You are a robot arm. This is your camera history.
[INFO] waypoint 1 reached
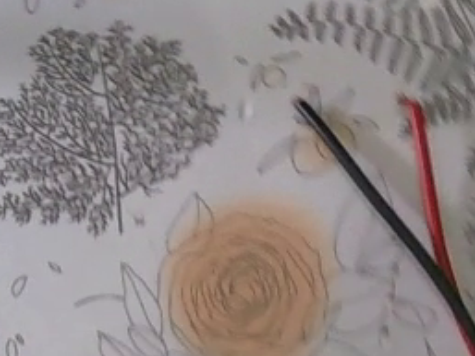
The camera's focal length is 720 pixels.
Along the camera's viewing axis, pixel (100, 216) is 18.3 cm out.
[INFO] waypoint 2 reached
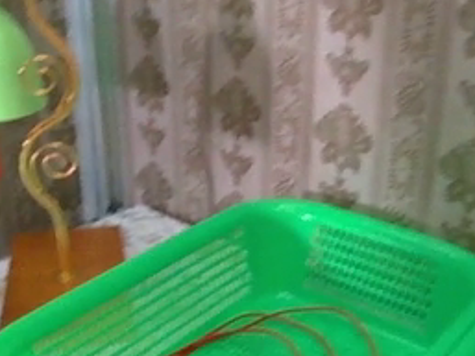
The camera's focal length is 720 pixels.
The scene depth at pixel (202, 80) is 83.1 cm.
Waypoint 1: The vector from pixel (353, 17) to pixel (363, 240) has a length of 6.2 cm.
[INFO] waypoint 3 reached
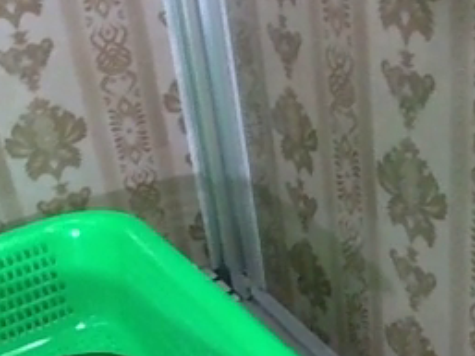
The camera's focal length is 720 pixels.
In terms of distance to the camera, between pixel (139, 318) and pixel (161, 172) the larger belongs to pixel (161, 172).
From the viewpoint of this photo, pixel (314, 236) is 59.3 cm away.
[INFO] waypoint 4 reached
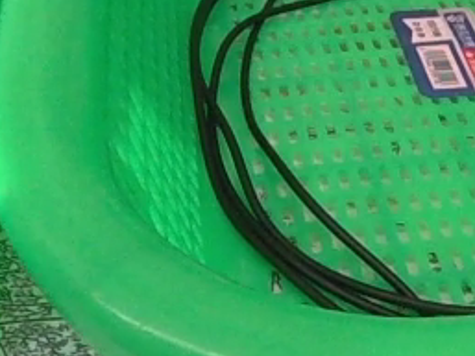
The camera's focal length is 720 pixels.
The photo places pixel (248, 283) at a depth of 20.0 cm.
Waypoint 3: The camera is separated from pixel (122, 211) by 67.4 cm.
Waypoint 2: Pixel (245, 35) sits 76.7 cm from the camera.
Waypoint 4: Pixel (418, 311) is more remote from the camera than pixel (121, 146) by 5.7 cm.
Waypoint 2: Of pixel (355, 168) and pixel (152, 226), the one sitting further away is pixel (152, 226).
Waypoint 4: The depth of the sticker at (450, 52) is 26.9 cm.
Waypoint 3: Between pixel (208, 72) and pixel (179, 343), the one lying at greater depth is pixel (208, 72).
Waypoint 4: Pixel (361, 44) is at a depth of 27.7 cm.
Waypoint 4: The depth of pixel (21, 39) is 12.5 cm.
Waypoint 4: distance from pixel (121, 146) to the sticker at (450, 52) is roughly 17.3 cm
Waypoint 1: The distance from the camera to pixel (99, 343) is 17.3 cm.
